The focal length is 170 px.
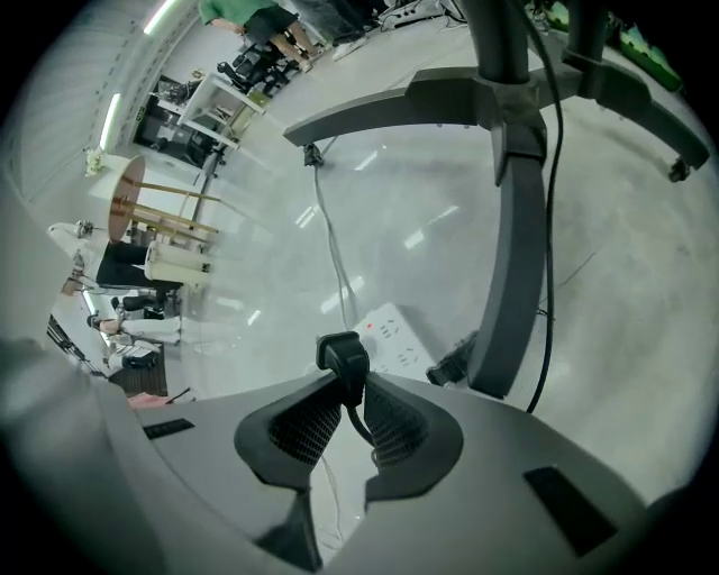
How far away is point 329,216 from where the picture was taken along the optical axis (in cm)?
28.0

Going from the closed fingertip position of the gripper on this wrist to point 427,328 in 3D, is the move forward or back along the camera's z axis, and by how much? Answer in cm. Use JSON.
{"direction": "forward", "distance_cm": 7.4}

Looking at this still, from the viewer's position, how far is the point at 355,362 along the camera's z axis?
97 mm

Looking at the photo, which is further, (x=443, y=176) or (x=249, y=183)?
(x=249, y=183)

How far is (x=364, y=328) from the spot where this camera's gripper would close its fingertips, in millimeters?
102

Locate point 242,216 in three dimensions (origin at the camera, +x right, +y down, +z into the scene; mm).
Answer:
(-451, -294, 549)

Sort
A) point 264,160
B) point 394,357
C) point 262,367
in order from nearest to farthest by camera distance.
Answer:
point 394,357, point 262,367, point 264,160

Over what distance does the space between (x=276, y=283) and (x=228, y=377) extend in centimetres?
43.5

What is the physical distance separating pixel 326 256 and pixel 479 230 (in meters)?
0.219

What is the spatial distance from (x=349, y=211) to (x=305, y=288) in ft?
0.497

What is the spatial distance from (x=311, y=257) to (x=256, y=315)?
221mm

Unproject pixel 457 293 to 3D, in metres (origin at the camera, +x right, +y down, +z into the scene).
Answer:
(0.106, 0.002, 0.165)

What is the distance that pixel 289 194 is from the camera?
1.213 feet

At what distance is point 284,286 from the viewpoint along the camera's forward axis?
32.5 cm

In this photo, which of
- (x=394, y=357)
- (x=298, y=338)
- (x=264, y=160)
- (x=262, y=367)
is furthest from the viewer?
(x=264, y=160)

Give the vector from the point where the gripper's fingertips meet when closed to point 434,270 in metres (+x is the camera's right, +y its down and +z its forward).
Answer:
(0.094, -0.078, 0.076)

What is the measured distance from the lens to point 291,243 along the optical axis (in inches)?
13.04

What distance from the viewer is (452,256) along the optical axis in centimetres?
17.3

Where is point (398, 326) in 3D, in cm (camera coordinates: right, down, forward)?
(4.5, 3.9, 18.6)

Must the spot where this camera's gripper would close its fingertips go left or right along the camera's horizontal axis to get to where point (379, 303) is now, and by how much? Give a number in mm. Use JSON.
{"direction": "right", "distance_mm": 34}

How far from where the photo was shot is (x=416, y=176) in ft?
0.666

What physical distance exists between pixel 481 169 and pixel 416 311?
198 millimetres

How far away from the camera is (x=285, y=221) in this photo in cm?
35.7

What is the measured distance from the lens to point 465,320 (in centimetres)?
15.8

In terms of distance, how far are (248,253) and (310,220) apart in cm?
27.5

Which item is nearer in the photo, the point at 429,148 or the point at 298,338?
the point at 429,148

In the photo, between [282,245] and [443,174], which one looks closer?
[443,174]
